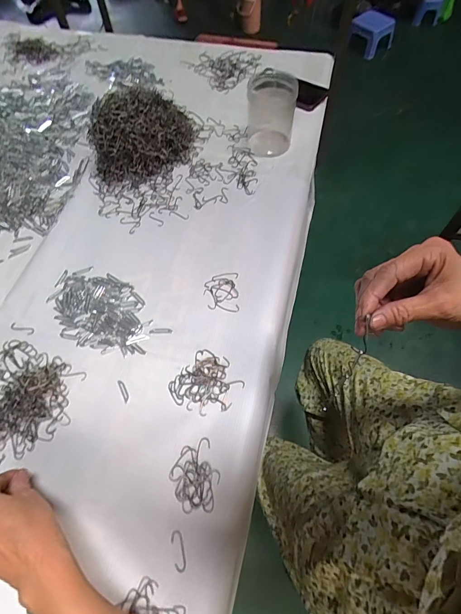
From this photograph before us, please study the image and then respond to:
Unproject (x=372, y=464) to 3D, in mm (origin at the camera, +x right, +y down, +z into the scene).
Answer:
(188, 209, 463)

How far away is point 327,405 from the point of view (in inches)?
30.39

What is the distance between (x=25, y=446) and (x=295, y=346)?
3.426 feet

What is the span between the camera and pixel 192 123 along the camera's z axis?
2.365ft

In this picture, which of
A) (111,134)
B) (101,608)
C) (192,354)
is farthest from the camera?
(111,134)

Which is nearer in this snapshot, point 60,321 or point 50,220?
point 60,321

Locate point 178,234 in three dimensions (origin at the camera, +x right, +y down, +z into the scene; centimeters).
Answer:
(-8.8, -12.4, 59.2)

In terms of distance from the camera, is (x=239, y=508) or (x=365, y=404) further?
(x=365, y=404)

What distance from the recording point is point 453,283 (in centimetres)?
26.5

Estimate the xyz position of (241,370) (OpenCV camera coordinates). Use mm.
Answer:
(14, 86, 470)

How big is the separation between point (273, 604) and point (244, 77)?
4.440 ft

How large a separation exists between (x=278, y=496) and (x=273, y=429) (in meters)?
0.606

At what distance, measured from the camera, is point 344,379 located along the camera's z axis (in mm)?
682

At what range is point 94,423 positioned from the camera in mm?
448

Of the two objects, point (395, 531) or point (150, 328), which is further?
point (150, 328)

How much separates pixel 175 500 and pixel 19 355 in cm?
29.8

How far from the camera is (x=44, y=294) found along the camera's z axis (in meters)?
0.545

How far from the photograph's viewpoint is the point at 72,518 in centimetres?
39.4

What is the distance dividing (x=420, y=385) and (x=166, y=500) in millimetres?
428

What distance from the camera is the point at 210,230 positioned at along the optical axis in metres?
0.589

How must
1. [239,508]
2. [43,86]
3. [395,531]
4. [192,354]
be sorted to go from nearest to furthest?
[395,531]
[239,508]
[192,354]
[43,86]

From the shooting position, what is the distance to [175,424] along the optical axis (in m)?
0.445

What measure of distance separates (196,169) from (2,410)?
1.658 feet
